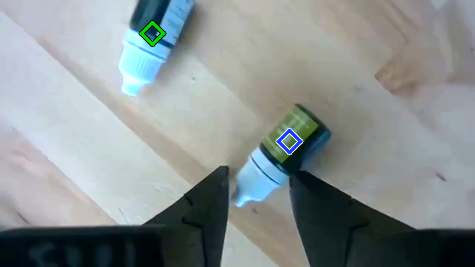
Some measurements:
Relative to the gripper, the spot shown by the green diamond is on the left.
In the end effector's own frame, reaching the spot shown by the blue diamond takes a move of 0.9 centimeters to the right, 2.1 centimeters up and 0.8 centimeters back.
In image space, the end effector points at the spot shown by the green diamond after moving up.
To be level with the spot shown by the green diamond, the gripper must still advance 1.0 centimeters.
